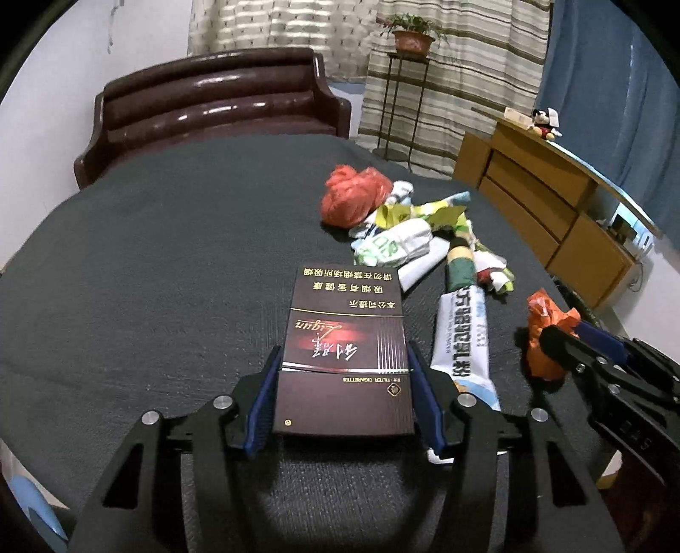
[request] In a left-to-right scan of the image, is the orange bag near 544,314 met after or before the midpoint?
[reply] after
[request] If the photo were mistakenly rotated 180 degrees and then flipped top-to-bottom, which side of centre would the orange bag near 544,314 be on, left or right?
[reply] left
